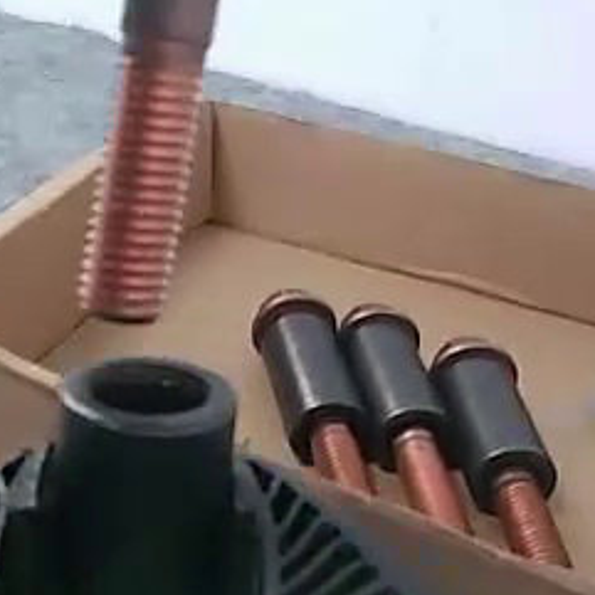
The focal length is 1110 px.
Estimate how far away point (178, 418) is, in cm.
11.1
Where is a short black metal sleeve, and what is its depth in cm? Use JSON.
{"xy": [295, 324], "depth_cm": 26.3}
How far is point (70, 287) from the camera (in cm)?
27.3
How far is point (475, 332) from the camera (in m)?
0.306
